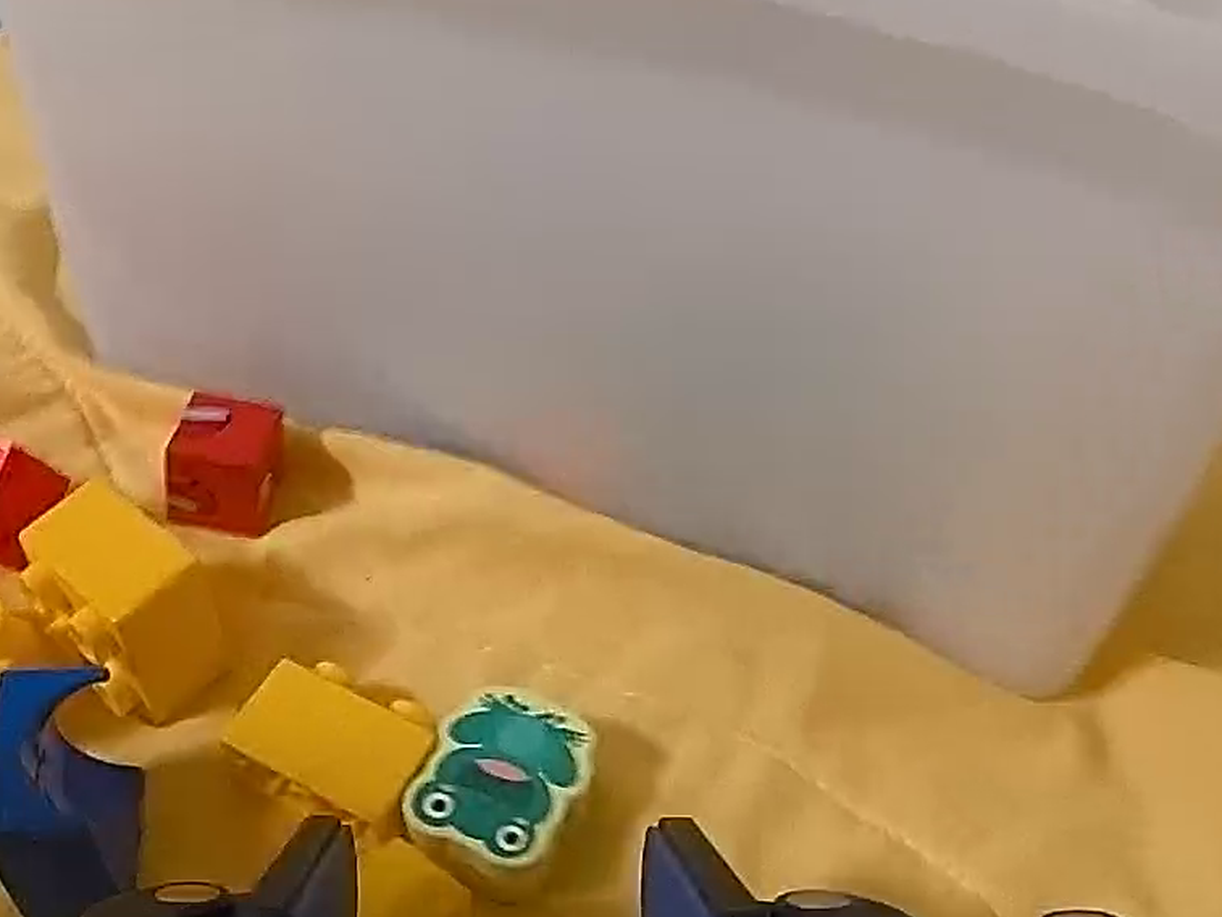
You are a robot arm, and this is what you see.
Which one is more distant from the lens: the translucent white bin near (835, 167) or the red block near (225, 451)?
The red block lies farther out.

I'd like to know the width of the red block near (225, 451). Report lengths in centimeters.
Roughly 2.2 cm.

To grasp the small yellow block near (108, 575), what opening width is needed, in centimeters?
roughly 2.5 cm

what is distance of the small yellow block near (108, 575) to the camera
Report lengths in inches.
Roughly 7.6 in from the viewpoint.

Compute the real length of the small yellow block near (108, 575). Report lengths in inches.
I'd guess 1.6 in.

